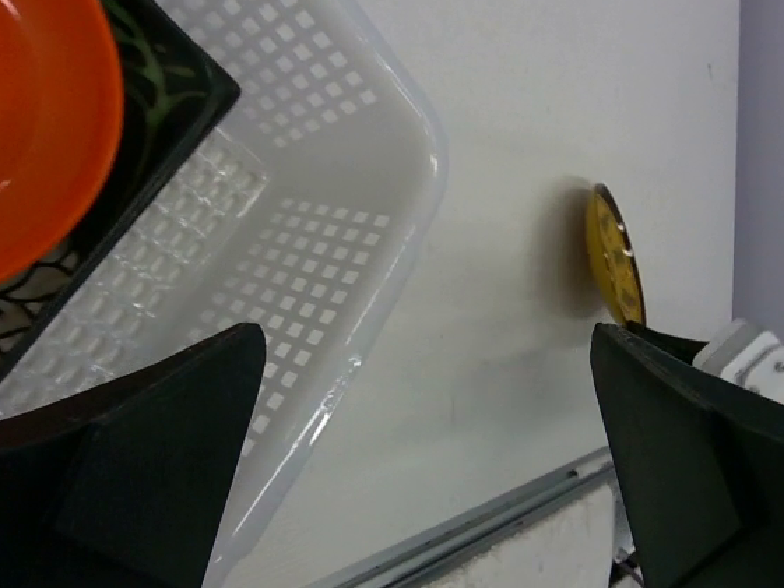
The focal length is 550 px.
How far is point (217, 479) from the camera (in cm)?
12.0
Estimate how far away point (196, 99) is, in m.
0.219
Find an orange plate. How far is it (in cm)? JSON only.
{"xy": [59, 81], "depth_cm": 17.8}
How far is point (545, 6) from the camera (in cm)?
46.8
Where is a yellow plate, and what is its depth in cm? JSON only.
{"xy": [612, 259], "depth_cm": 48.6}
